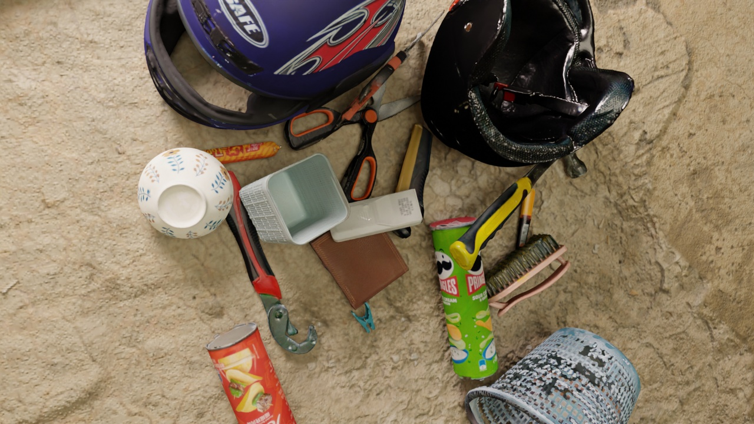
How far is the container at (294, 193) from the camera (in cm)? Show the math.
Opposite edges: (253, 225), (339, 184)
Physical size parallel to the image plane ≈ 12.0 cm
Size in the image = √((339 − 253)² + (225 − 184)²) = 95 px
Focal length ≈ 540 px
Depth = focal length × physical size ÷ size in the image = 540 × 12.0 ÷ 95 = 68.2 cm
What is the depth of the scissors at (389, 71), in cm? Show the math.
Opposite edges: (443, 11), (347, 120)
Physical size parallel to the image plane ≈ 19.2 cm
Size in the image = √((443 − 347)² + (120 − 11)²) = 145 px
Depth = focal length × physical size ÷ size in the image = 540 × 19.2 ÷ 145 = 71.5 cm
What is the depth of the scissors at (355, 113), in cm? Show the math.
Opposite edges: (285, 131), (407, 55)
Physical size parallel to the image plane ≈ 20.4 cm
Size in the image = √((407 − 285)² + (131 − 55)²) = 144 px
Depth = focal length × physical size ÷ size in the image = 540 × 20.4 ÷ 144 = 76.5 cm
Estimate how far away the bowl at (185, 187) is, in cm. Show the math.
Opposite edges: (137, 192), (233, 192)
Physical size parallel to the image plane ≈ 11.6 cm
Size in the image = 233 − 137 = 96 px
Depth = focal length × physical size ÷ size in the image = 540 × 11.6 ÷ 96 = 65.2 cm
